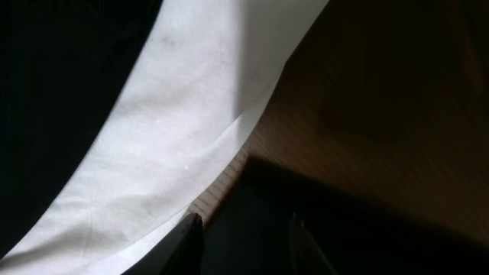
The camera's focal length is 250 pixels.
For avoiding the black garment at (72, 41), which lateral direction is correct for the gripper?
right
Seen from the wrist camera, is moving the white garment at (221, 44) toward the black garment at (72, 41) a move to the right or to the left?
left
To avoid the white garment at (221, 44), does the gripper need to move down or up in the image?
down
